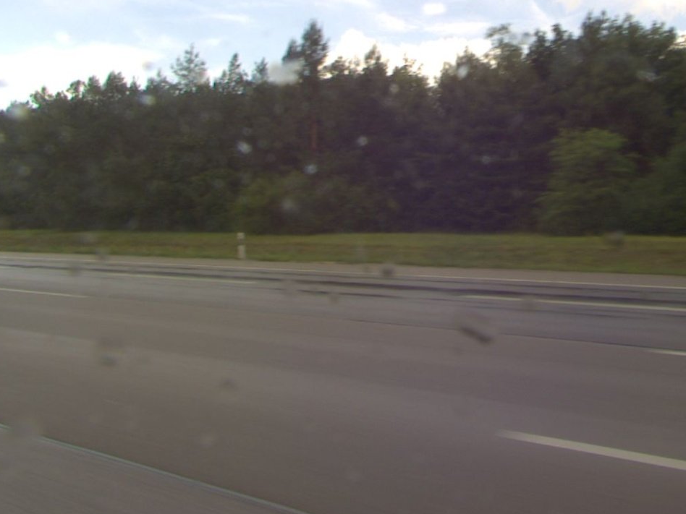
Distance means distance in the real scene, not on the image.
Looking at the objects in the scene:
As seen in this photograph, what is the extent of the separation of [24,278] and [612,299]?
10226 millimetres

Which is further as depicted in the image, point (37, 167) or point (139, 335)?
point (37, 167)

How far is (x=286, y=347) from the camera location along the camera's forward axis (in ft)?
28.3

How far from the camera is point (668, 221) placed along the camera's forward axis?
2814 centimetres

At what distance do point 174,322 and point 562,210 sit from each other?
24.2 metres

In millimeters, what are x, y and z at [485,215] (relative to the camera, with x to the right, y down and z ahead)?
(7981, -2191, 39013)

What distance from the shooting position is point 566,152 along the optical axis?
32.2 metres

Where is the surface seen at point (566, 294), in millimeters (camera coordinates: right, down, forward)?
(4463, 739, 13794)

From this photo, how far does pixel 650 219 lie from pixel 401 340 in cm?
2360

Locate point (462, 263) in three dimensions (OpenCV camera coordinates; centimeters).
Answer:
(393, 21, 2299)

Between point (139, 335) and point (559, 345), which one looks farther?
point (139, 335)

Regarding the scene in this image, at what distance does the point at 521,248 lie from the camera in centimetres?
2637

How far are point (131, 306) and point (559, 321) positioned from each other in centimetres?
730

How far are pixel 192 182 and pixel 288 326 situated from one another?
37.8 meters

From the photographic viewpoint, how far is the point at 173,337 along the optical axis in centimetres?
965

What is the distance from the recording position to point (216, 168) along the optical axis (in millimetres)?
46454

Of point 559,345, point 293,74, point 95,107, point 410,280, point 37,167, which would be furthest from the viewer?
point 37,167

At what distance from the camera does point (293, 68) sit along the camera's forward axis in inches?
1657

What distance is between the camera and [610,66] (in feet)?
119

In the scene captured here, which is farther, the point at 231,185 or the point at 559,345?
the point at 231,185

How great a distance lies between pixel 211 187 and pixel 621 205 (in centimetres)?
2501

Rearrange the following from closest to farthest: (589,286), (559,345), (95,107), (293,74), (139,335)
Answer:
1. (559,345)
2. (139,335)
3. (589,286)
4. (293,74)
5. (95,107)

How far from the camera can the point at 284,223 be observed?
40.3 metres
